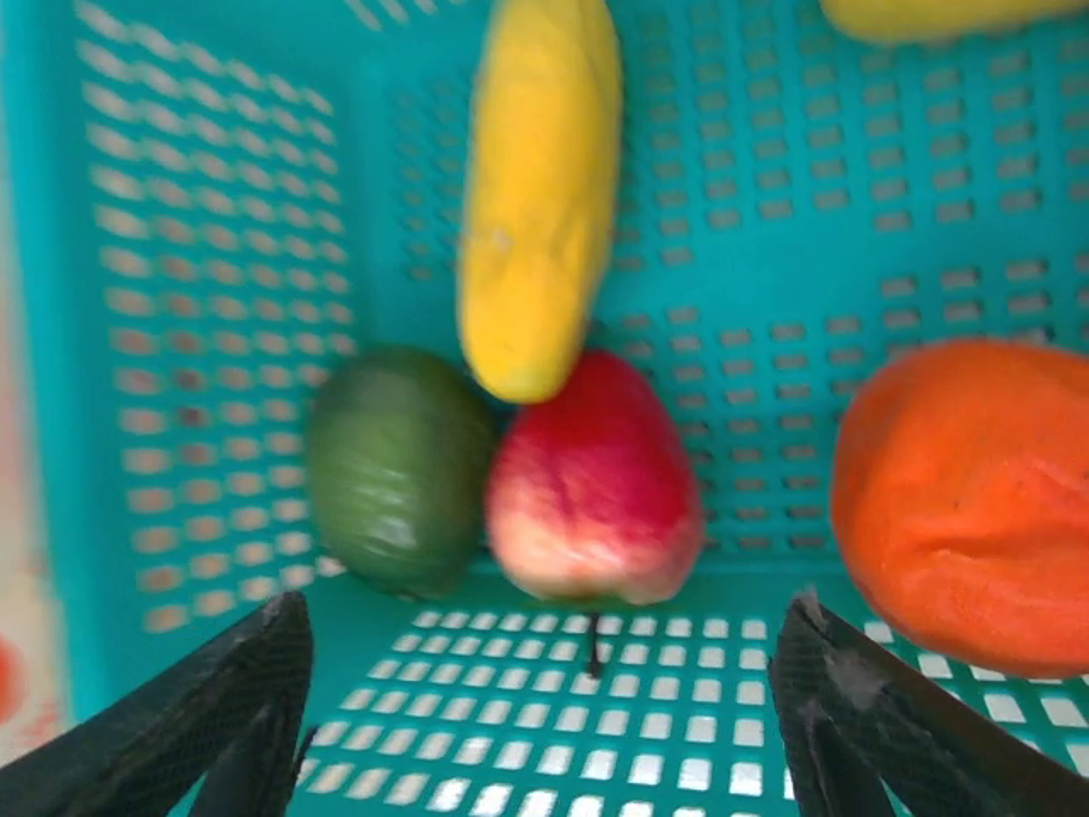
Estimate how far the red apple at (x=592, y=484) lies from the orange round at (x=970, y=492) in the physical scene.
3.3 inches.

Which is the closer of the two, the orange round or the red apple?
The orange round.

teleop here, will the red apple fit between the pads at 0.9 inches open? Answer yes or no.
No.

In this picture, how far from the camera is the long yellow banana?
7.0 inches.

